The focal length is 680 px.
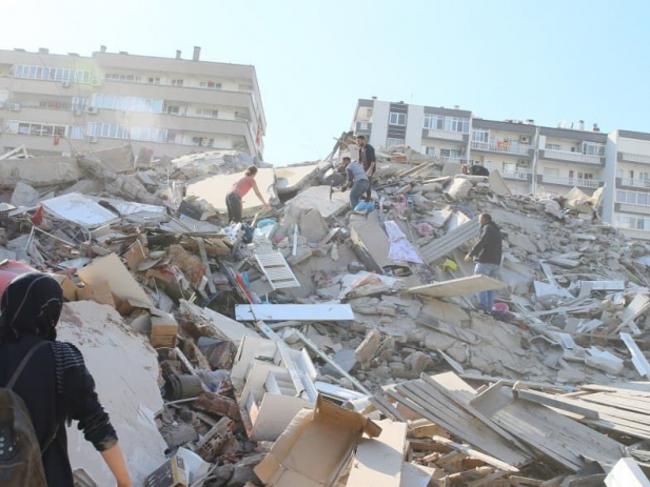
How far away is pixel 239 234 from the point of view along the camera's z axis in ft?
31.4

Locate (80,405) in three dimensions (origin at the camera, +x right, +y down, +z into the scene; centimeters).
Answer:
(-76, 50, 208)

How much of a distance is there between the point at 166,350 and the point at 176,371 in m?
0.26

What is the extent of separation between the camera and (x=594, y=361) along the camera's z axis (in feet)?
28.8

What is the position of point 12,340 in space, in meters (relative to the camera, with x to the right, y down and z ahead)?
(-0.94, 0.29, 2.02)

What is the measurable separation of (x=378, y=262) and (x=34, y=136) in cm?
3963

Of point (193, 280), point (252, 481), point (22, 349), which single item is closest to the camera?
point (22, 349)

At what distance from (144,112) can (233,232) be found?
126 ft

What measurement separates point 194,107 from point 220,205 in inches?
1398

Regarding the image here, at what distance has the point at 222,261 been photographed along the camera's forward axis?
345 inches

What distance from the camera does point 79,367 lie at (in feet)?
6.87

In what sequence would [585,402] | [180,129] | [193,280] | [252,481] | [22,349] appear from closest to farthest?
[22,349], [252,481], [585,402], [193,280], [180,129]

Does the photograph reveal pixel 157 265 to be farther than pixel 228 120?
No

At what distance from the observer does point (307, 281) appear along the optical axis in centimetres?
955

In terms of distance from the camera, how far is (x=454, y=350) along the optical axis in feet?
27.6

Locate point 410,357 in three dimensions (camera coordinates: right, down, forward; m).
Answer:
(0.99, 1.32, 7.85)

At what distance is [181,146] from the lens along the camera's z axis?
45146 mm

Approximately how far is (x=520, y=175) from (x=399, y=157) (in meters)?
40.2

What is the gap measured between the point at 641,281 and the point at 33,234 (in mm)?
10824

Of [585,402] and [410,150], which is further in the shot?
[410,150]

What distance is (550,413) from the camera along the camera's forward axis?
18.1 ft

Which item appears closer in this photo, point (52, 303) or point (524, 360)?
point (52, 303)

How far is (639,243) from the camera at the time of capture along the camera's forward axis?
14659 millimetres
